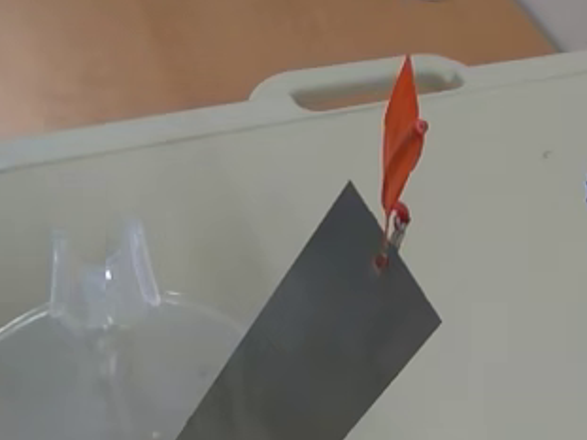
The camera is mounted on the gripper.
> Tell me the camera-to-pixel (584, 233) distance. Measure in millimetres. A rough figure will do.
around 359 millimetres
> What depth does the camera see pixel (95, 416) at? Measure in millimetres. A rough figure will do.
around 281 millimetres
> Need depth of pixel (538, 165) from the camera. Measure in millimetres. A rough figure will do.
around 381 millimetres
